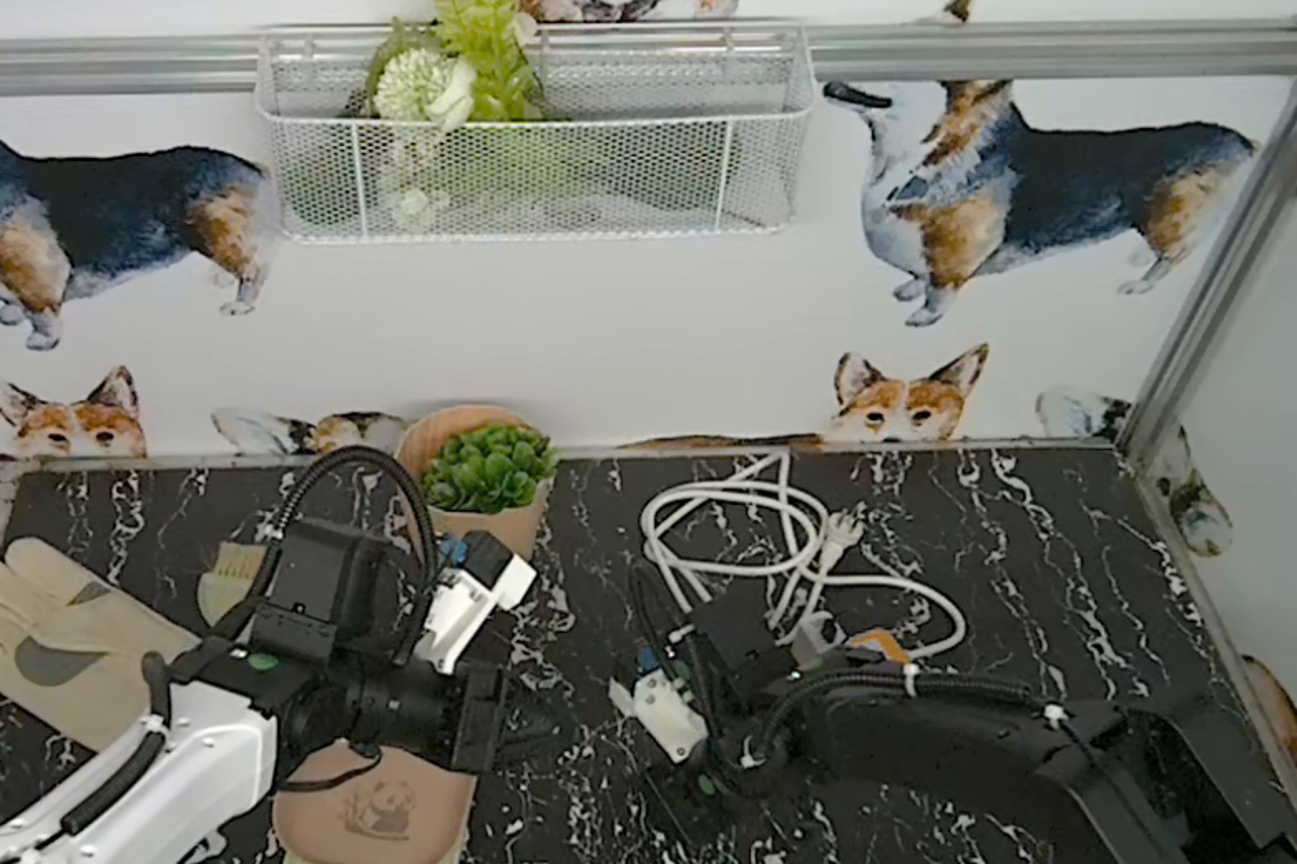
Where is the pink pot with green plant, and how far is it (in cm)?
(477, 467), 104.4 cm
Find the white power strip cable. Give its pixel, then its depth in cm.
(753, 547), 117.3 cm
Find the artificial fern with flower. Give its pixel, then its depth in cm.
(469, 63), 83.4 cm
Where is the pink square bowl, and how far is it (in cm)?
(359, 808), 95.2 cm
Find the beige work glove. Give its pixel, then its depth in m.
(44, 632), 1.090 m
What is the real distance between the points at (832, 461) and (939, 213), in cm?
26.2
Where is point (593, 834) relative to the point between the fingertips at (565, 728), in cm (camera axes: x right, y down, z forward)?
2.9, 10.4, 15.3
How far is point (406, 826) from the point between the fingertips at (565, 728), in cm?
19.2
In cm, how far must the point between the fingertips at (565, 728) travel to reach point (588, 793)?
20.0
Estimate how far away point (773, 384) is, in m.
1.230
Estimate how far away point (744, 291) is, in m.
1.141
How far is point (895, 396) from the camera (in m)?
1.238
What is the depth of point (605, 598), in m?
1.134
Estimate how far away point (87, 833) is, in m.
0.518
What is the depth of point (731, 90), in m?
0.956
